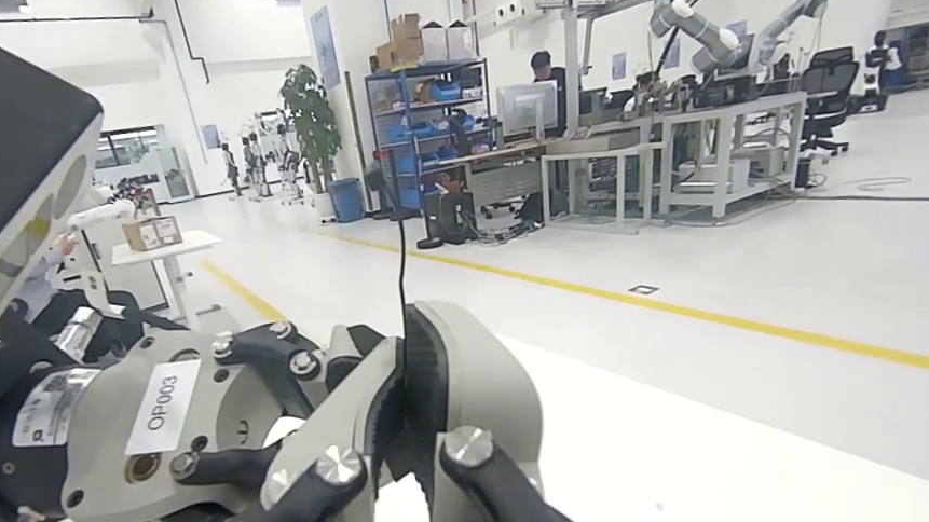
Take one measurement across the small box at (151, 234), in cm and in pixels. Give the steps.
Physical size: about 29.4 cm
Endpoints: (126, 238), (178, 230)
Size in the image = sqrt((178 - 126)^2 + (238 - 230)^2) = 53 px
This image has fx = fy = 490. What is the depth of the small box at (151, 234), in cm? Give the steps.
Depth = focal length * physical size / size in the image = 490 * 29.4 / 53 = 271.8 cm
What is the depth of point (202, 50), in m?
6.449
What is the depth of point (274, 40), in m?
6.652
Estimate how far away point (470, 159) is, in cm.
417.3
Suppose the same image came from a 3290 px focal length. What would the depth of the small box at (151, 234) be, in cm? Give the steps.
Depth = focal length * physical size / size in the image = 3290 * 29.4 / 53 = 1825.0 cm
